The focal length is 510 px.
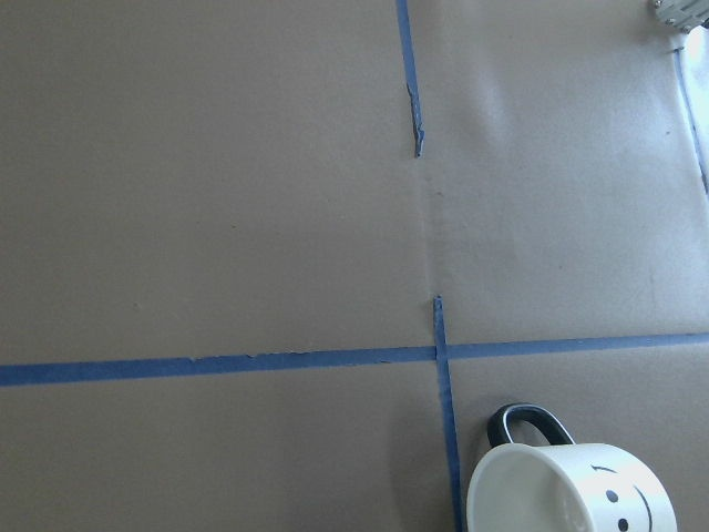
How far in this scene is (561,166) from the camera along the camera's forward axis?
52.7cm

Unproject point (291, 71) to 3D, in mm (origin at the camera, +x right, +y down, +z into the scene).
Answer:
(-45, -142, 370)

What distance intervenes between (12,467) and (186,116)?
0.221 meters

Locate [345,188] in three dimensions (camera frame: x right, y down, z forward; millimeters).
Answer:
(-7, -57, 371)

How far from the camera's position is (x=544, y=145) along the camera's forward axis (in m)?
0.524

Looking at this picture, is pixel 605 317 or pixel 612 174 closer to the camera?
pixel 605 317

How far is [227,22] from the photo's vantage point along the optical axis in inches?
14.03

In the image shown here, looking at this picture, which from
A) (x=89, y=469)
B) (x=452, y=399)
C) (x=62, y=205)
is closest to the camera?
(x=89, y=469)

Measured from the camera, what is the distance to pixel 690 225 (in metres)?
0.580

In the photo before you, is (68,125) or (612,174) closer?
(68,125)

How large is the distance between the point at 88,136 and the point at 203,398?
17.1cm

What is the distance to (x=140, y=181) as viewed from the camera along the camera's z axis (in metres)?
0.315

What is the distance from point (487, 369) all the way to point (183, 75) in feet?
1.003

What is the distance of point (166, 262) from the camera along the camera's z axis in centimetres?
31.1

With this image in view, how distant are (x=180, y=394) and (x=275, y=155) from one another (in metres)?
0.166

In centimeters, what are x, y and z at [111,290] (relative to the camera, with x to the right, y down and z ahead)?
(-14.0, 1.3, 29.6)

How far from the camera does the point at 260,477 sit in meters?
0.311

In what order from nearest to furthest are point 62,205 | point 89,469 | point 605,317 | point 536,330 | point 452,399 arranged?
point 89,469 < point 62,205 < point 452,399 < point 536,330 < point 605,317

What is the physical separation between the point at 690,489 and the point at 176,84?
22.47 inches

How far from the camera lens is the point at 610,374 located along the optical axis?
0.487 metres

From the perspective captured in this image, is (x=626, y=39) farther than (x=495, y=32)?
Yes

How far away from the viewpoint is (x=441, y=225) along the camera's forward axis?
409 millimetres

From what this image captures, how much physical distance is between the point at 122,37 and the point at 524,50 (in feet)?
1.286
